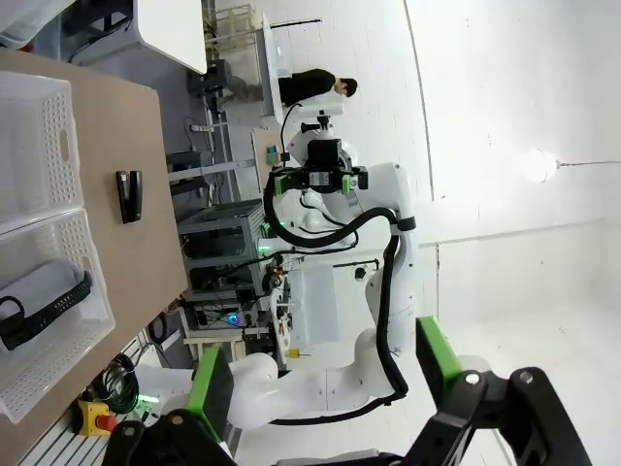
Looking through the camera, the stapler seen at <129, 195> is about 71 cm away.
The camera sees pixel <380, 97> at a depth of 354 cm.
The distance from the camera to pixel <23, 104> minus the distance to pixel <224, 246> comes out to -235 cm.
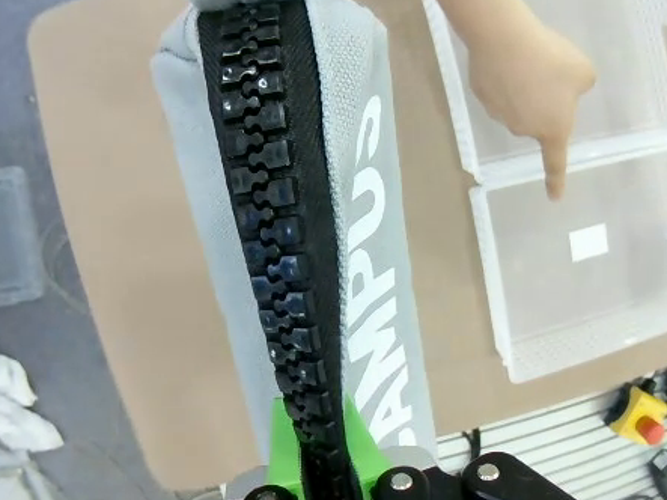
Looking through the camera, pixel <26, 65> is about 130 cm away.
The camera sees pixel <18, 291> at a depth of 140 cm.
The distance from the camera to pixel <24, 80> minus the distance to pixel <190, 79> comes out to 118 cm.
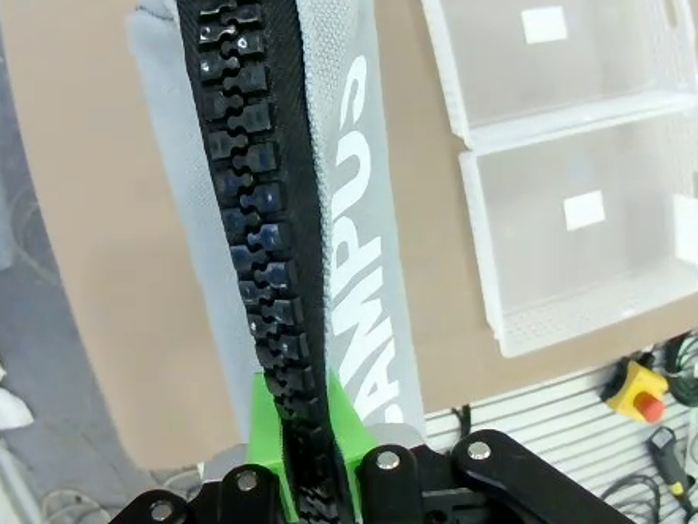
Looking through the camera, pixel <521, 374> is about 66 cm away.
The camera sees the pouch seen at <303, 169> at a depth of 11 cm.
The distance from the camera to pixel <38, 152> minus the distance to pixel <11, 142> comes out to -77 cm.
